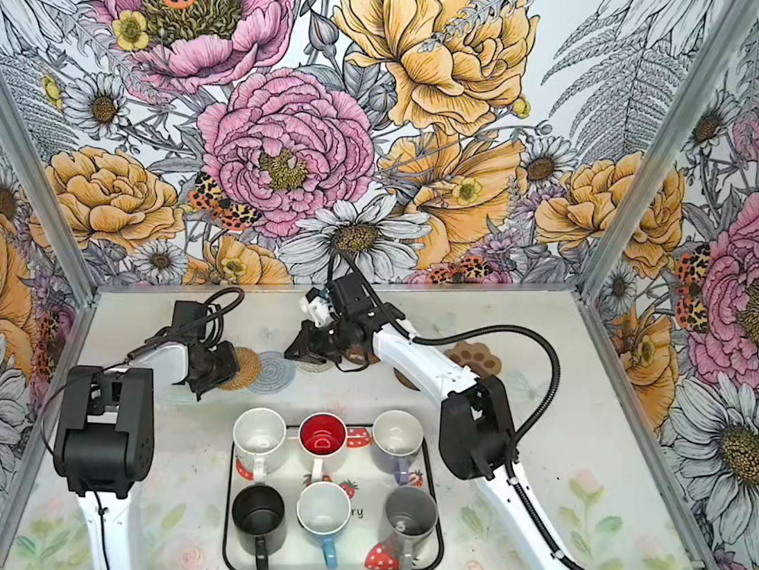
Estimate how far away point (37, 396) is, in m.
1.070
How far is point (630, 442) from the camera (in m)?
1.008
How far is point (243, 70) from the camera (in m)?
0.914
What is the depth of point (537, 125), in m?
0.991
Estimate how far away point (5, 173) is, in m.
0.969
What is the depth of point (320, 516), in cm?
86.8
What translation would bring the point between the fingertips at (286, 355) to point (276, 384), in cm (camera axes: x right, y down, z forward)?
-2.2, 5.9, 1.2
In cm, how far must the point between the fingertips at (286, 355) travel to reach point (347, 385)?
13.9
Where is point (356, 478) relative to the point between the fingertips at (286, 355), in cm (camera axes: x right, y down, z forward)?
13.1, 21.3, -12.3
